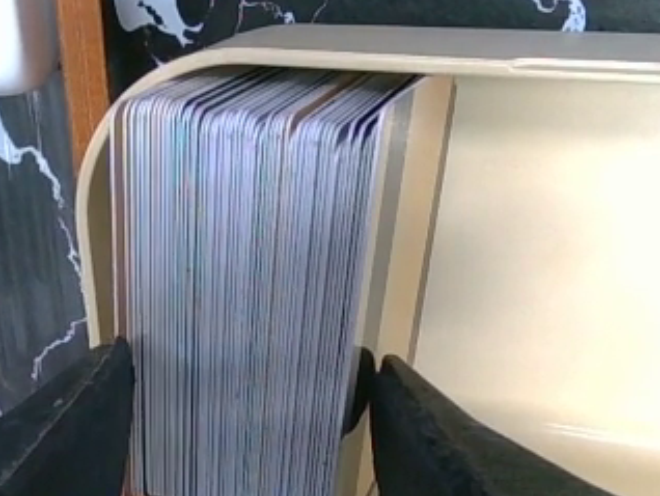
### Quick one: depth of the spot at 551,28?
6.7 inches

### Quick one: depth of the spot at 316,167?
5.1 inches

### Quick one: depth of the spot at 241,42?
6.0 inches

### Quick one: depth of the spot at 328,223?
5.2 inches

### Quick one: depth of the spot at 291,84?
5.7 inches

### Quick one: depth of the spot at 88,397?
4.4 inches

